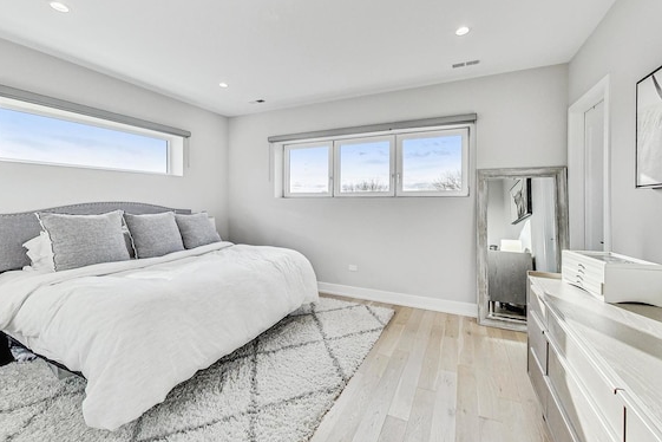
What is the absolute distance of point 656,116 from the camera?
1486 millimetres

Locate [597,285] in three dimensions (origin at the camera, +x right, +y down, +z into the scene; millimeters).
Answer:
(1287, 307, 1490)

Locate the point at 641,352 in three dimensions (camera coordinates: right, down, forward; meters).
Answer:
(0.96, 0.41, 0.96)

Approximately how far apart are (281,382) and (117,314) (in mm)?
1069

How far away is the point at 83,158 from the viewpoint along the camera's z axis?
9.68ft

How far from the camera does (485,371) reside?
218 centimetres

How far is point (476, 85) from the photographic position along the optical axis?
3.09m

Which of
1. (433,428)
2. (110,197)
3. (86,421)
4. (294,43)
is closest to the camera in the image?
(86,421)

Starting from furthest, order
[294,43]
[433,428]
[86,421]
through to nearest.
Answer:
[294,43], [433,428], [86,421]

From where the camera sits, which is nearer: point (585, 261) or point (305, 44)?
point (585, 261)

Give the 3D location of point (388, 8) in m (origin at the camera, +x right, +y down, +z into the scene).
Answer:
(0.38, -1.41, 1.96)

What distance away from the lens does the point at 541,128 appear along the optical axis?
2881mm

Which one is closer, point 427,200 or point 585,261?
point 585,261

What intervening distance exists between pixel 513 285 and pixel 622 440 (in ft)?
7.88

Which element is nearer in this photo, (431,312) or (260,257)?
(260,257)

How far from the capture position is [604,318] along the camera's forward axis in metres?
1.24

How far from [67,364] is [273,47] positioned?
2560mm

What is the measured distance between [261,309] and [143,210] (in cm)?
204

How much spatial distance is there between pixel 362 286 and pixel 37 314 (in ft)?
9.59

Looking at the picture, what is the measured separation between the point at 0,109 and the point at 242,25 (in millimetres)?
2219

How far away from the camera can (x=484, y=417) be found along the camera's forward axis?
5.65ft

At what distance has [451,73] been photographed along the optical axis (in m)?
3.00

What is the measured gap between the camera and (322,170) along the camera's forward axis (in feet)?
13.1
